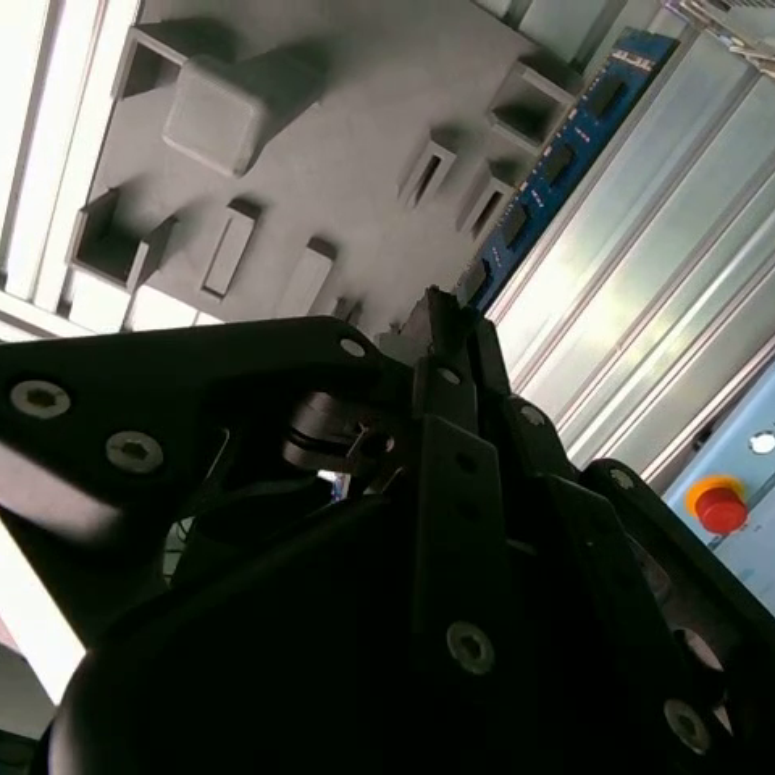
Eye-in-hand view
Would you mind estimating how wide the red button is?
(A) 26 mm
(B) 16 mm
-> A
If I'm looking through this camera, how far away is the red button?
(A) 395 mm
(B) 282 mm
-> A
